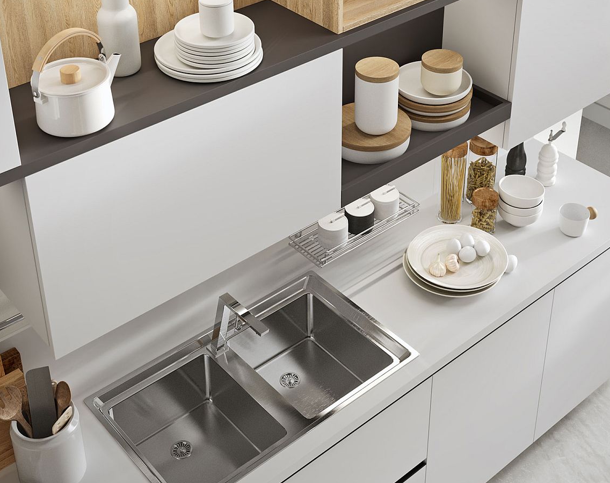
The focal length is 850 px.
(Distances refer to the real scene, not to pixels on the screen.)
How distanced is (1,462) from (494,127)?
1553 mm

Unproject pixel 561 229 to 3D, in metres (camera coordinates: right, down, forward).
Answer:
(0.80, -0.04, 2.65)

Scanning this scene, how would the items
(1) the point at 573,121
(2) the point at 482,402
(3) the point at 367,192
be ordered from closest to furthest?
(3) the point at 367,192
(2) the point at 482,402
(1) the point at 573,121

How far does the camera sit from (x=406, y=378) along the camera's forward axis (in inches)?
86.6

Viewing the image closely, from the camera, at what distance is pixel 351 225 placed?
2.56m

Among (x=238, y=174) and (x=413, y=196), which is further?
(x=413, y=196)

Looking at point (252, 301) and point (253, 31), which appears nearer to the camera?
point (253, 31)

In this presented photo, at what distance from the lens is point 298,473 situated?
2.05 metres

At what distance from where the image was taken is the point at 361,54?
231cm

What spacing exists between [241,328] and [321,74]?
0.79 meters

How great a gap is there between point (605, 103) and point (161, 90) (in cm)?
364

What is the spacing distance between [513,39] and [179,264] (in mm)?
1081

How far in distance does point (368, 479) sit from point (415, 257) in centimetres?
64

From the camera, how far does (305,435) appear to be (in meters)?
2.07

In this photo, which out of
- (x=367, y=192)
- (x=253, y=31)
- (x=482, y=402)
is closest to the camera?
(x=253, y=31)

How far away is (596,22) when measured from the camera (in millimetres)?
2437

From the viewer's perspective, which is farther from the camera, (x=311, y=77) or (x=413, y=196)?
(x=413, y=196)

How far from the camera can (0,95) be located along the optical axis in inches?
55.1

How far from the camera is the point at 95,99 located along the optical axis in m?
1.52

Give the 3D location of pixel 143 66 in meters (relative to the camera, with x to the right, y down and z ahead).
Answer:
(-0.33, -0.36, 1.76)

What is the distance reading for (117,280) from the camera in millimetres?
1752

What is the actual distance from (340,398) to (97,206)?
33.5 inches

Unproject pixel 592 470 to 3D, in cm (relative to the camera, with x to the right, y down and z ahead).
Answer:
(100, 80, 295)
